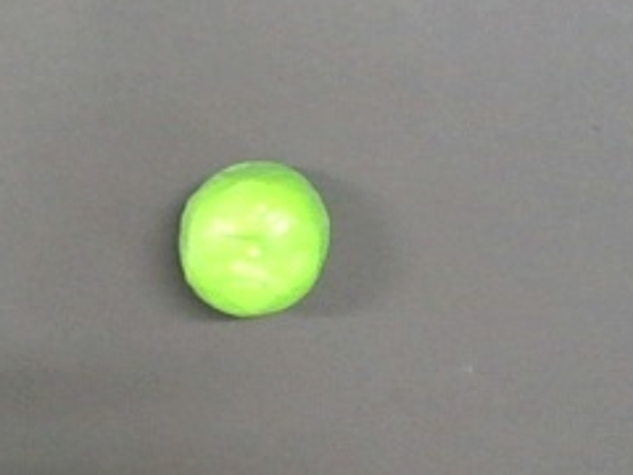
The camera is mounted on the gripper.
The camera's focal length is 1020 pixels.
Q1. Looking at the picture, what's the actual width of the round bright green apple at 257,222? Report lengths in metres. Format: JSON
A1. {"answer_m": 0.072}

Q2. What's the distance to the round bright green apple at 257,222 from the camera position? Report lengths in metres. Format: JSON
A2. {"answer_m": 0.484}

